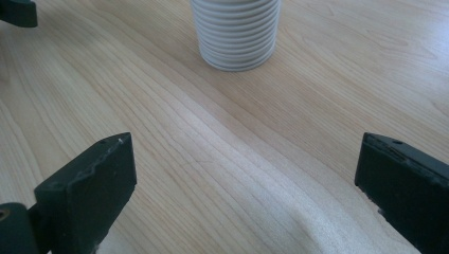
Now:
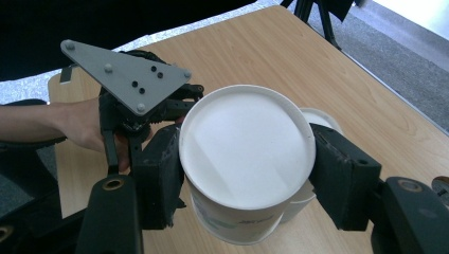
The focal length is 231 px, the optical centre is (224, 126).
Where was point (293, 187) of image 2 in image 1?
moved
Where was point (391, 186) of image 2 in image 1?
on the gripper
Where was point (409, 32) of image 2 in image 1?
out of view
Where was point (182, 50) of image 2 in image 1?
out of view
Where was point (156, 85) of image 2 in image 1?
out of view
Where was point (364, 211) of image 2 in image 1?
on the gripper
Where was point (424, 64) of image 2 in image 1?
out of view
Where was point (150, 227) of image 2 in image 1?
on the gripper
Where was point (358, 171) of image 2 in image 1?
on the gripper
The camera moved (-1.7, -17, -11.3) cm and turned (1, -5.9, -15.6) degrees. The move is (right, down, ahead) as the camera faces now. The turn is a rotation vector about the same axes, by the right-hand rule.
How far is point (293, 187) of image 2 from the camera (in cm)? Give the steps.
Same point in image 1: it moved, so can't triangulate
Depth by eye ≈ 7.9 cm
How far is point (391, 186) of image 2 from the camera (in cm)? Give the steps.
Same point in image 1: it moves with the camera, so can't triangulate
Depth by eye ≈ 6.3 cm
